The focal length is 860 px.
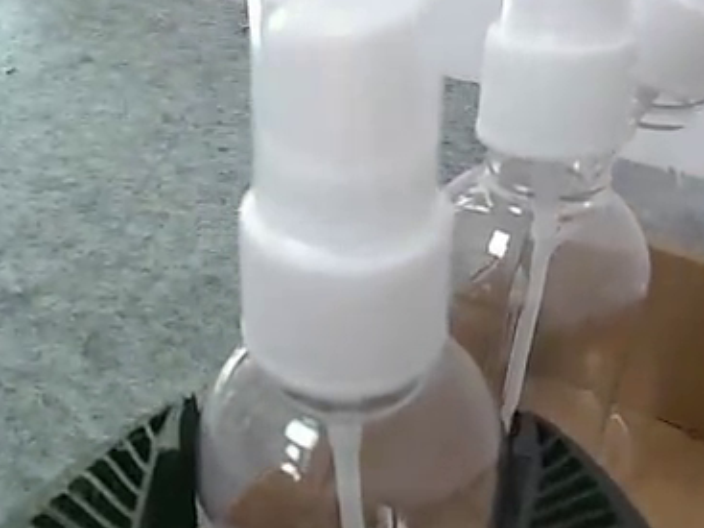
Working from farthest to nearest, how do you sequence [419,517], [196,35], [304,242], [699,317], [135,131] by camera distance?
[196,35], [135,131], [699,317], [419,517], [304,242]

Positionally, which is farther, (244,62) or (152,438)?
(244,62)

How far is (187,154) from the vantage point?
35.6 cm

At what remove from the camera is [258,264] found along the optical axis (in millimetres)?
99

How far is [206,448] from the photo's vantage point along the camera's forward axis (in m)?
0.115

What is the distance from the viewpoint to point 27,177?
1.095 ft

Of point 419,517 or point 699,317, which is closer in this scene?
point 419,517

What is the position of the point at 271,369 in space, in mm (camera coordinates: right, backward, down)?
(-10, -105, 13)

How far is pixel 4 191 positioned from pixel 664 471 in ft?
0.812

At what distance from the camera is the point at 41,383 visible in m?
0.245

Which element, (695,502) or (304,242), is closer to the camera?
(304,242)

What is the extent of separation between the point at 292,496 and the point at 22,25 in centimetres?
41.0

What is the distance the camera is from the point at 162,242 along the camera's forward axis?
0.305 metres

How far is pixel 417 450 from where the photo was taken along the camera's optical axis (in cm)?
11.5

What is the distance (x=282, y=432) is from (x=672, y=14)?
0.347ft

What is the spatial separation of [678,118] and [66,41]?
1.153 ft

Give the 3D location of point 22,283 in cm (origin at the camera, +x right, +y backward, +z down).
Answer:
(-10.9, -28.1, 0.6)

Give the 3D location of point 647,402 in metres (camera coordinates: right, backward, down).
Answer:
(0.082, -0.246, 0.038)

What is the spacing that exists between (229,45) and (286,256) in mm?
376

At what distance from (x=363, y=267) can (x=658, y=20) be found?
0.093 metres

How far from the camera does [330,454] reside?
110 millimetres

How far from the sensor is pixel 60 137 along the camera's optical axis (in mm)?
361

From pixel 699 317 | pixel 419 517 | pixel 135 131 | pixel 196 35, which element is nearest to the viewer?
pixel 419 517
